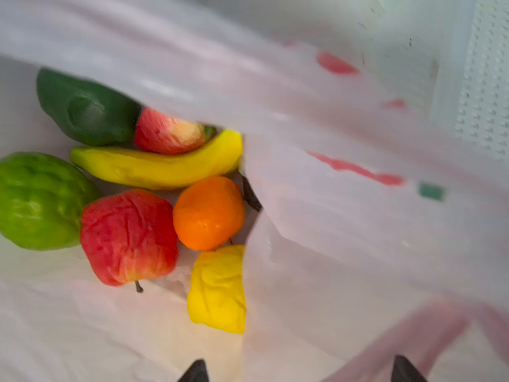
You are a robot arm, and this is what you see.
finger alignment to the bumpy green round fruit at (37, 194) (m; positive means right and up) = [-0.178, +0.007]
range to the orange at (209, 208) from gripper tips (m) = 0.139
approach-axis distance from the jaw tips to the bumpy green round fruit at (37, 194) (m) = 0.116
